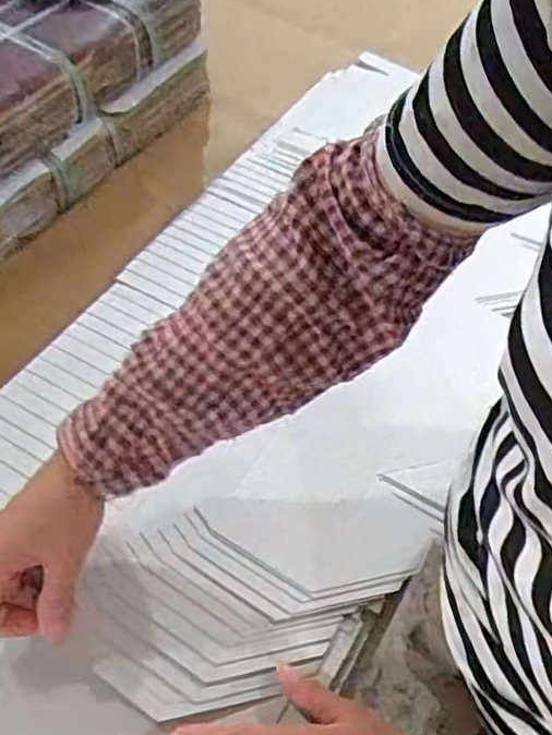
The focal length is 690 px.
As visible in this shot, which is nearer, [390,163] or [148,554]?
[390,163]

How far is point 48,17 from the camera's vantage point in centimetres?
72.6

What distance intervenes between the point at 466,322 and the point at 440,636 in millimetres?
726

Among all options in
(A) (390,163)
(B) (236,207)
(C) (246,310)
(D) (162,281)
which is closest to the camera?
(A) (390,163)

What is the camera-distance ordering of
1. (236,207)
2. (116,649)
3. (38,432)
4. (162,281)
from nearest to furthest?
(116,649), (38,432), (162,281), (236,207)

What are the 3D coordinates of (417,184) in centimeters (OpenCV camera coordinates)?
(6.9, -8.9, 33.2)

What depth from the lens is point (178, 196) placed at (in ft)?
2.827

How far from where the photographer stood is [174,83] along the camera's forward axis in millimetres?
820

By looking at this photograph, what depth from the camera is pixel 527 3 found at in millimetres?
245

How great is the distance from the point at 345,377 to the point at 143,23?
54.1cm

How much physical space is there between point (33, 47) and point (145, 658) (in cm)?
58.9

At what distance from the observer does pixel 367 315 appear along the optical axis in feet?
1.359

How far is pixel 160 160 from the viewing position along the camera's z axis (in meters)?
0.851

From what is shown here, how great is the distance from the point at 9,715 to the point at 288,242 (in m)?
0.341

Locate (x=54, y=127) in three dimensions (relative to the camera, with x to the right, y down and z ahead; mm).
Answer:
(-224, -244, 709)

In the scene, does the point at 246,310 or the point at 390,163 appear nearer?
the point at 390,163

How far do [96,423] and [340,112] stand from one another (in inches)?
25.18

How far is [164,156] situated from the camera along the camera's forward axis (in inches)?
33.75

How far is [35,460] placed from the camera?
1.929 feet

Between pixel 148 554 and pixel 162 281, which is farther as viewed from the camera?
pixel 162 281

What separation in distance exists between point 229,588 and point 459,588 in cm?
17.5

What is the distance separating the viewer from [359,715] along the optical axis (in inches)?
17.21

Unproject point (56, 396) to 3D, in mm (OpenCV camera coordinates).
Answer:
(-195, 26, 625)
